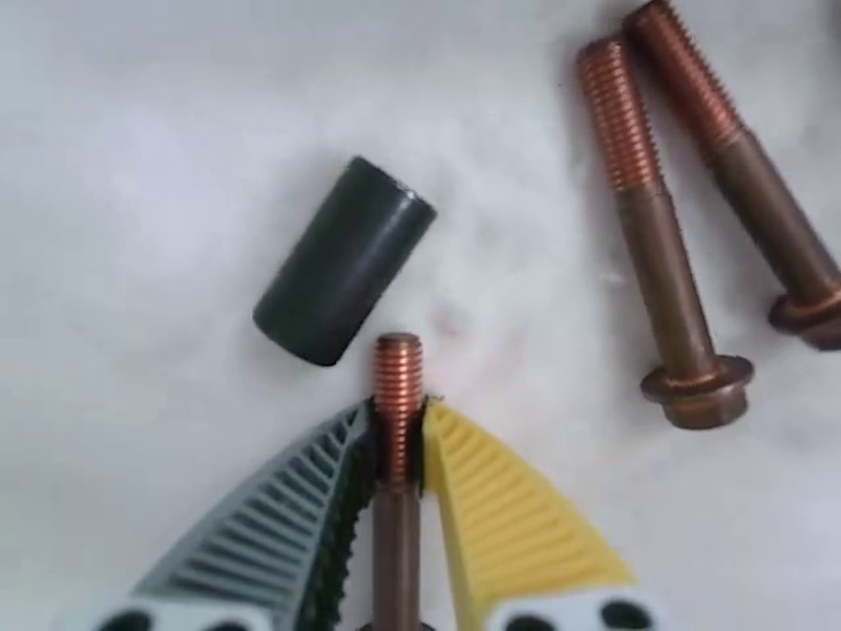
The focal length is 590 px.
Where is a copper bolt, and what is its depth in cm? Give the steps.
Position in the image: (699, 384)
Opposite edges: (582, 87), (716, 426)
Size in pixels = sqrt((716 - 582)^2 + (426 - 87)^2) = 365 px
True size: about 7.3 cm
Depth = focal length * true size / size in pixels = 590 * 7.3 / 365 = 11.8 cm
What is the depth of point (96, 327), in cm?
12.6
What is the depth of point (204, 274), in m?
0.12
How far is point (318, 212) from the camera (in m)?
0.12
